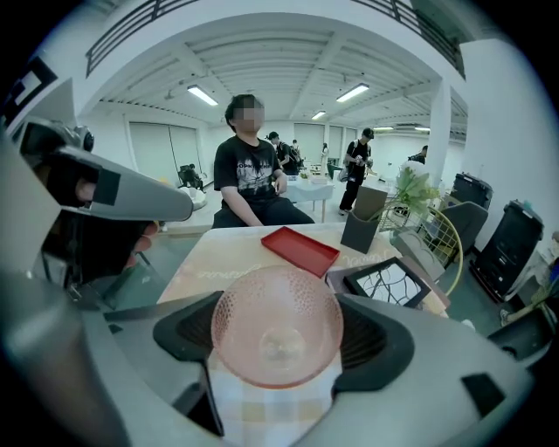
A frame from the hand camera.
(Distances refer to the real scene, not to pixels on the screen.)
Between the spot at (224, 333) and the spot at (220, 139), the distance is 5999 millimeters.
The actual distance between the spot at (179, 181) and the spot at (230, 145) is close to 4184 millimeters.
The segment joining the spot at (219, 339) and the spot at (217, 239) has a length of 380 millimeters.
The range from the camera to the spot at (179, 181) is 3482 millimeters.
